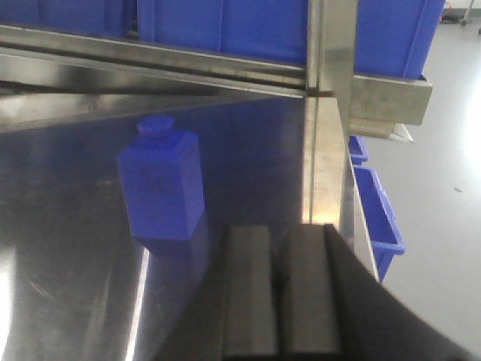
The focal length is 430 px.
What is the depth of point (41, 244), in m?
0.32
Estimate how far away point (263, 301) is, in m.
0.09
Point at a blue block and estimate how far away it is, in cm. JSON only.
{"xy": [159, 166], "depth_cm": 29.3}
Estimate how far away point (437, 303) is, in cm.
119.1
